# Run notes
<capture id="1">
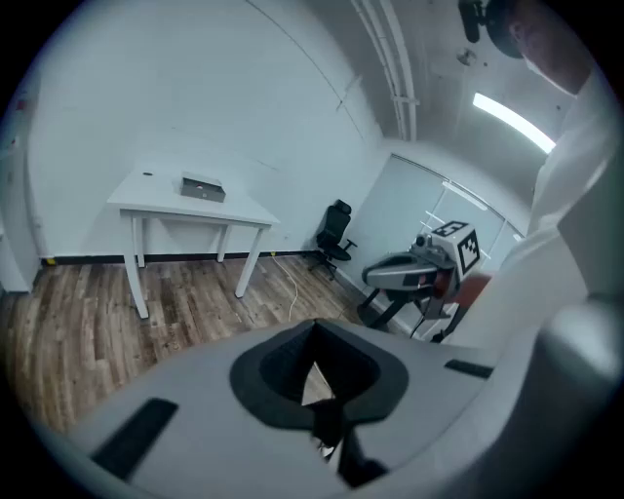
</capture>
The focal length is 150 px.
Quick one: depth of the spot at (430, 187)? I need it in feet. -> 6.1 feet
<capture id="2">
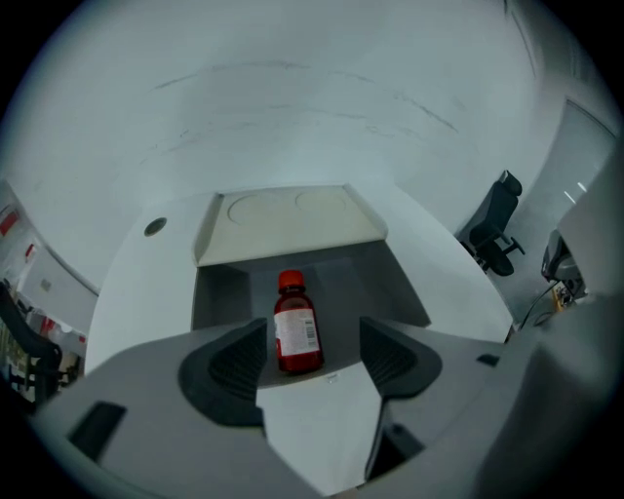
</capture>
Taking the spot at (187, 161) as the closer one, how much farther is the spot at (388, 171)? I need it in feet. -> 0.7 feet
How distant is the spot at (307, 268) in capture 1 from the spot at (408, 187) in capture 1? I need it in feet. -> 6.9 feet
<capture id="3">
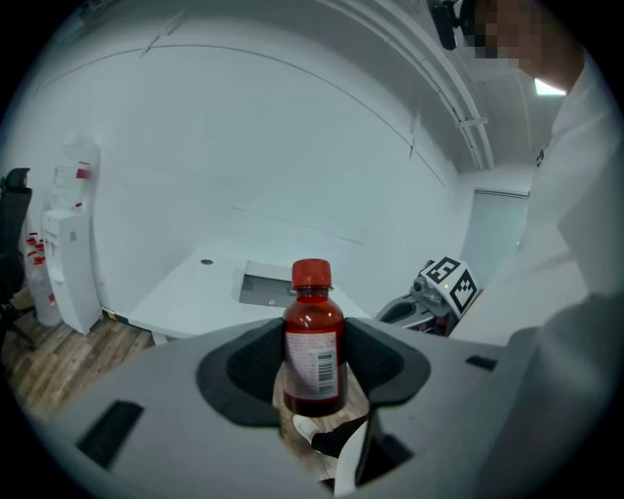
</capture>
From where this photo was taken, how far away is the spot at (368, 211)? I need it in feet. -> 3.5 feet
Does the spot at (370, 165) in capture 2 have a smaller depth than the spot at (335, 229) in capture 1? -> Yep
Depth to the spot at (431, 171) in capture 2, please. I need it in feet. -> 1.7 feet
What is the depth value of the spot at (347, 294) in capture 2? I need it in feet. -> 0.6 feet
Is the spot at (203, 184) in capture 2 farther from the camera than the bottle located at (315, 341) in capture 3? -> Yep
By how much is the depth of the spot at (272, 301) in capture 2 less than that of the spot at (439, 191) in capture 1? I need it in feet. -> 5.3 feet
